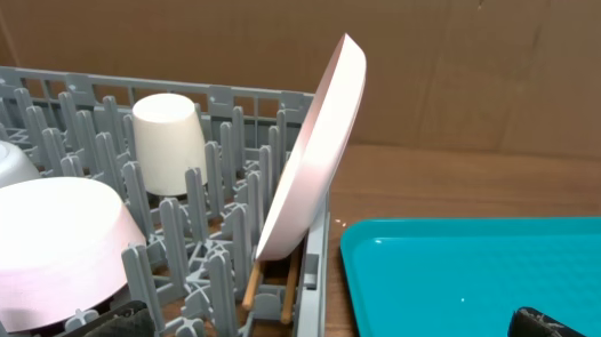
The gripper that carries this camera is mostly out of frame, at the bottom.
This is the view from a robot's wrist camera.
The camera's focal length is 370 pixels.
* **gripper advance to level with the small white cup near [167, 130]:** 0.26 metres.
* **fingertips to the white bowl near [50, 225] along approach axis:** 0.12 metres.
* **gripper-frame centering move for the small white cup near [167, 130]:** Left 0.15 metres, down 0.03 metres.
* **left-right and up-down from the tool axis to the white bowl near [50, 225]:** Left 0.17 metres, down 0.05 metres.
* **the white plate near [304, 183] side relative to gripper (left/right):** Left.
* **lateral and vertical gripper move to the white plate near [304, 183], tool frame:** Left 0.02 metres, down 0.02 metres.
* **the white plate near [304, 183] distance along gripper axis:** 0.13 metres.
